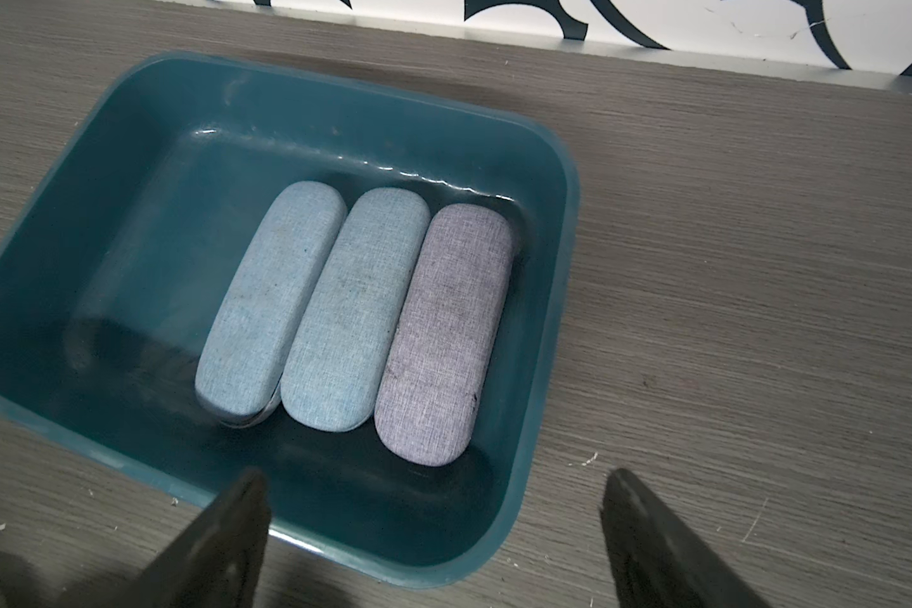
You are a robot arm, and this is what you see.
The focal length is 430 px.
Sorting detections by x descending, would the heathered light-blue oblong fabric case at (251,335) come before or after an object sitting exactly at the image centre?
A: before
B: after
Answer: B
To tow the heathered light-blue oblong fabric case at (251,335) toward the nearer side edge of the picture, do you pull it right?
A: no
B: yes
Answer: A
Which way should the gripper drift, left or right, to bump into the teal storage box at (86,317)?
A: left
B: right
Answer: A
